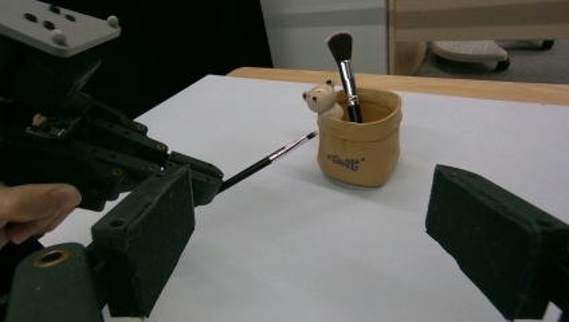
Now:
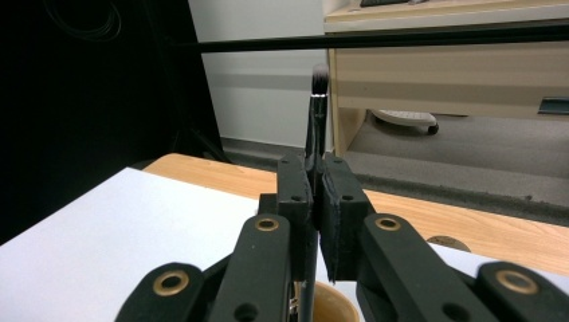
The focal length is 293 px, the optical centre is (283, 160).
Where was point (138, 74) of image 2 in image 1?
[203, 17]
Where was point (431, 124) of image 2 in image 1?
[501, 58]
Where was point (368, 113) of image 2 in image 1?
[428, 52]
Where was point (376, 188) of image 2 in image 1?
hidden
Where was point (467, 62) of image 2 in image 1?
out of view
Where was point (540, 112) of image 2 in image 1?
out of view
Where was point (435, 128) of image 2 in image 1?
[505, 63]
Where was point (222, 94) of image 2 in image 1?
[278, 36]
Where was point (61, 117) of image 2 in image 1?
[143, 57]
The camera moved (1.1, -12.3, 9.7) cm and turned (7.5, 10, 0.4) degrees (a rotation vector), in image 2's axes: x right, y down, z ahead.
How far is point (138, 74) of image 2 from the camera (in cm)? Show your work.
Same point in image 1: (203, 17)
Lens distortion: small
With the camera's turn undone = (203, 17) rotated by (-7.5, -10, -0.4) degrees = (150, 55)
Parallax in y = 55 − 74 = -19 px
Pixels from centre = 55 − 160 = -105 px
Depth = (focal length × move down − pixels from centre × move ahead) ÷ parallax = (293 × (-12.3) − (-105) × 9.7) ÷ (-19) = (-3603.9 − (-1018.5)) ÷ (-19) = -2585.4 ÷ (-19) = 136.1 cm
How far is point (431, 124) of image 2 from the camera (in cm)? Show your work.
Same point in image 1: (501, 58)
Lens distortion: small
With the camera's turn undone = (501, 58) rotated by (-7.5, -10, -0.4) degrees = (424, 106)
Parallax in y = 106 − 124 = -18 px
Pixels from centre = 106 − 160 = -54 px
Depth = (focal length × move down − pixels from centre × move ahead) ÷ parallax = (293 × (-12.3) − (-54) × 9.7) ÷ (-18) = (-3603.9 − (-523.8)) ÷ (-18) = -3080.1 ÷ (-18) = 171.1 cm
